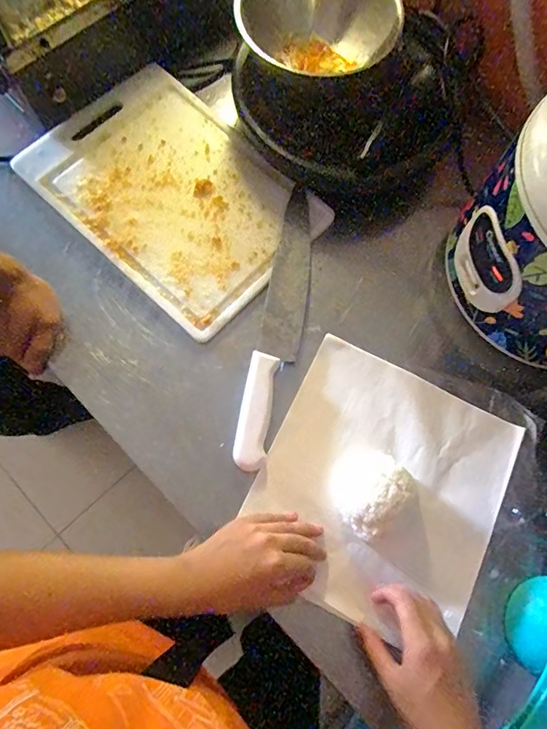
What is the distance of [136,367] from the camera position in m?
0.54

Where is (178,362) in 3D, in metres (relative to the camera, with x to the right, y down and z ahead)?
(-0.111, -0.002, 0.549)

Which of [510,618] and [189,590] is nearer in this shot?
[189,590]

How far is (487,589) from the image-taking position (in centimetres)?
49.9

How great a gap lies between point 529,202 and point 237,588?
0.42 m

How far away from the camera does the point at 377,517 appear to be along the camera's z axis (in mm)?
467

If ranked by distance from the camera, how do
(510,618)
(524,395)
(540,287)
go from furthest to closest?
(524,395) > (510,618) > (540,287)

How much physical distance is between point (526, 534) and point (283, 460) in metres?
0.27

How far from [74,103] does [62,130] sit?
0.04m

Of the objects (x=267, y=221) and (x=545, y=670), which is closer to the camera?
(x=545, y=670)

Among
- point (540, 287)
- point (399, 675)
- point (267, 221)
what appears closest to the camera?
point (399, 675)

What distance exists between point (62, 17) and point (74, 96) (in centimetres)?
9.0

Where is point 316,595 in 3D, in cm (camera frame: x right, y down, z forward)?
(4.4, 23.4, 47.6)

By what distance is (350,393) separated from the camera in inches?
21.31

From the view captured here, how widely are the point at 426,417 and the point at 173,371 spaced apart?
0.29 meters

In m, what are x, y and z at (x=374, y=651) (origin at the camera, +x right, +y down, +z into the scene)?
(0.091, 0.260, 0.426)

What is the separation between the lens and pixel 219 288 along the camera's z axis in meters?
0.56

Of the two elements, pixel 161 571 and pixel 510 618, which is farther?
pixel 510 618

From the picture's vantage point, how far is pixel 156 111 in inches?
24.43

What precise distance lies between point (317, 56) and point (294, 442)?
49.2 centimetres

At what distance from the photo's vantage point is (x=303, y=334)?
559 mm

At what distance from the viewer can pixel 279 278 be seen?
0.57m

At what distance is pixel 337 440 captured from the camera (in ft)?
1.72
